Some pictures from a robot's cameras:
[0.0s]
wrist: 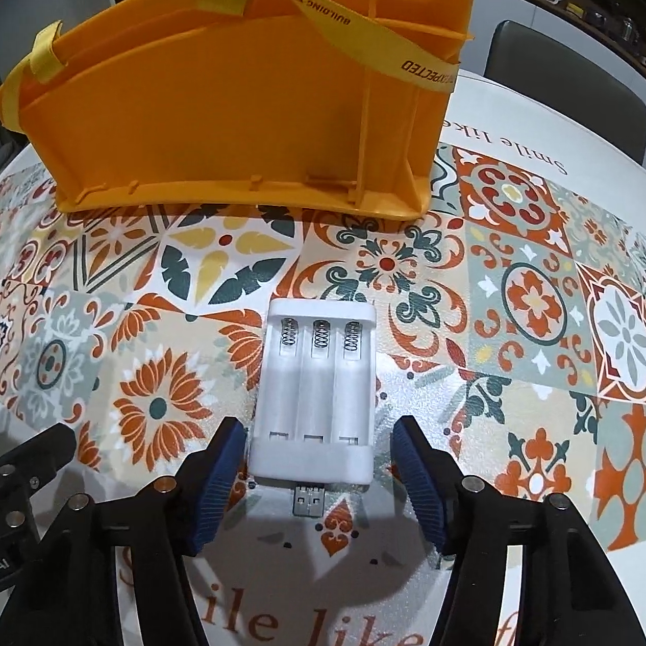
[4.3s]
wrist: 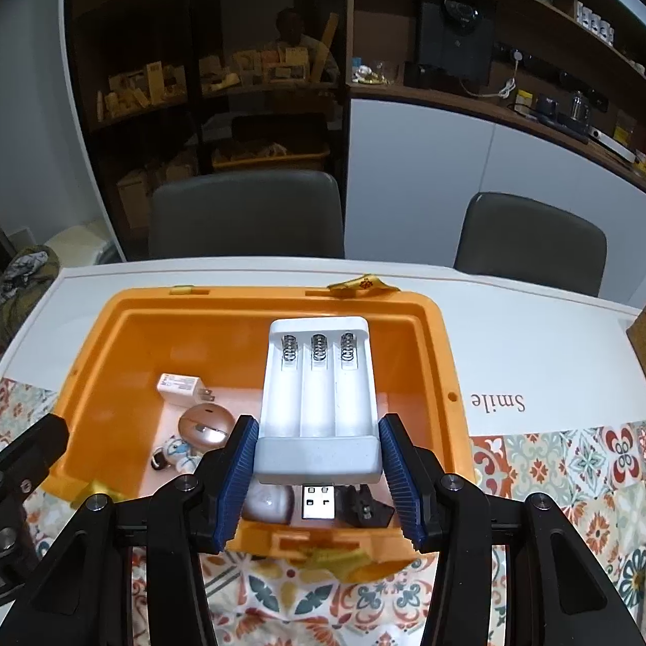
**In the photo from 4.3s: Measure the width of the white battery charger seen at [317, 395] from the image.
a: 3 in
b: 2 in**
b

